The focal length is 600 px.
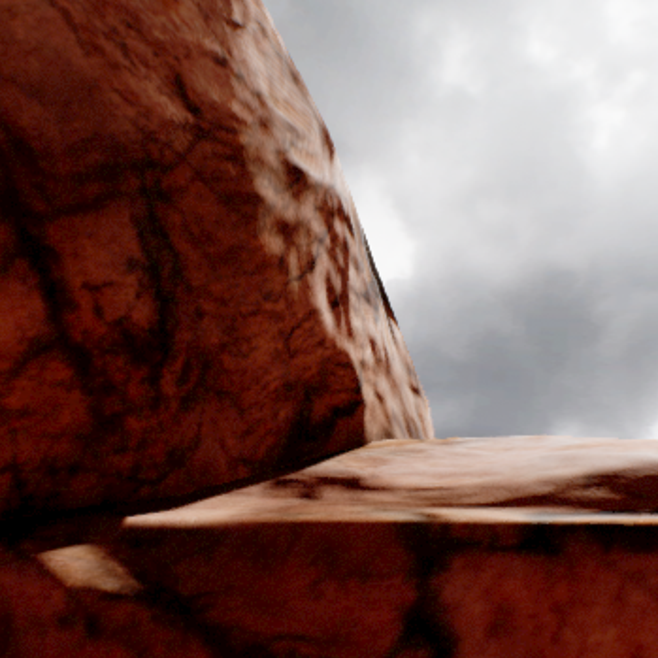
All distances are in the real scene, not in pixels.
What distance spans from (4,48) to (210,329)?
2.96m

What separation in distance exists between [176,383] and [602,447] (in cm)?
434

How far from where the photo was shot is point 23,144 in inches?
199

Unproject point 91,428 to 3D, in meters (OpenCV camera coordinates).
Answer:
(-2.21, 0.95, 5.45)

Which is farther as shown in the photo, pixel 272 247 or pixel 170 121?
pixel 272 247

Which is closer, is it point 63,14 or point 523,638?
point 523,638

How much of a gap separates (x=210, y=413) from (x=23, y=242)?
234 centimetres

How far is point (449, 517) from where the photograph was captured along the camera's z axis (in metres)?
4.01

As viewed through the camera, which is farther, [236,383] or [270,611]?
[236,383]

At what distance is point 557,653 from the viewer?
308 cm

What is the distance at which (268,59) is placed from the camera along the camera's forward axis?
7.98m

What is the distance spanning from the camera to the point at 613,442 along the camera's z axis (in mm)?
6375

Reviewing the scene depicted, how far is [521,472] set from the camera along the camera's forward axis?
5601mm

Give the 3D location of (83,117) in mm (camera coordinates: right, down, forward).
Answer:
(-2115, -1777, 5363)

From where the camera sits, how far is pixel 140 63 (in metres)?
6.00

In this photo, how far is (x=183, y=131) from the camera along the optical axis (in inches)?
237

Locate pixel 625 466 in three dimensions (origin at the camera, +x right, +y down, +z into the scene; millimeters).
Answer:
(2562, 1220, 5210)

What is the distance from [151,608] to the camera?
3.64 m

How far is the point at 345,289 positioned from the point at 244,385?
256 centimetres

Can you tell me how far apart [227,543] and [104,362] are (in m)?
2.14

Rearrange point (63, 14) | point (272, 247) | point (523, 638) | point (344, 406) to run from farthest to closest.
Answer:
point (344, 406), point (272, 247), point (63, 14), point (523, 638)

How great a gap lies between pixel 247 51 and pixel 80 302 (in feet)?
13.3

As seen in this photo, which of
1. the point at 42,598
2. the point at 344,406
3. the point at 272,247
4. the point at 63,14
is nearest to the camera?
the point at 42,598
